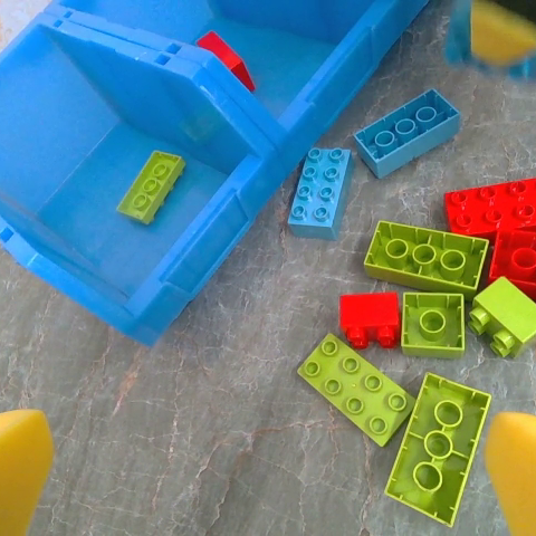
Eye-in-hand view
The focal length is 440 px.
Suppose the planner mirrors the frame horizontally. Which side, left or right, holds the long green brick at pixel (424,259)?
Left.
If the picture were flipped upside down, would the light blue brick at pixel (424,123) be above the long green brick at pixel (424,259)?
No.
